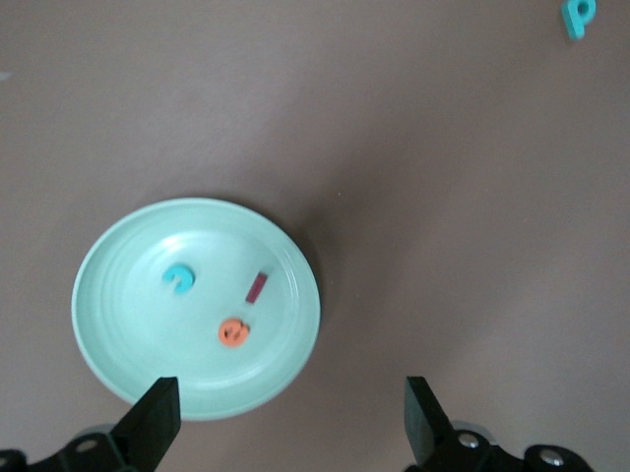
Are the camera and the spot at pixel (261, 336) separated by more than 800 mm? Reply YES or NO. -> NO.
Range to the plate near (118, 345)? I need it in millimetres. -> 322
What distance separates the plate near (118, 345) from the spot at pixel (471, 382)? I need it in millimetres. -> 346
